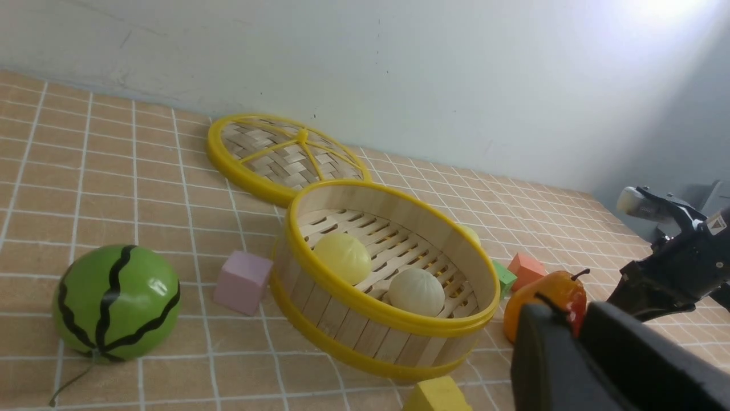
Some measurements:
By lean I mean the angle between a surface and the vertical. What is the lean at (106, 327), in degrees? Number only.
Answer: 16
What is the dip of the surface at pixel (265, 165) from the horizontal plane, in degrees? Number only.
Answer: 15
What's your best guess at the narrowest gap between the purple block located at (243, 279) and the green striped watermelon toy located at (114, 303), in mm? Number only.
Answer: 66
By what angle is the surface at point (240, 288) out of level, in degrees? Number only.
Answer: 88
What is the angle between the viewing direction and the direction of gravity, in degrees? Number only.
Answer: 64
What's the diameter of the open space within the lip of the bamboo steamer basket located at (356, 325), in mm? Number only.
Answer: 216
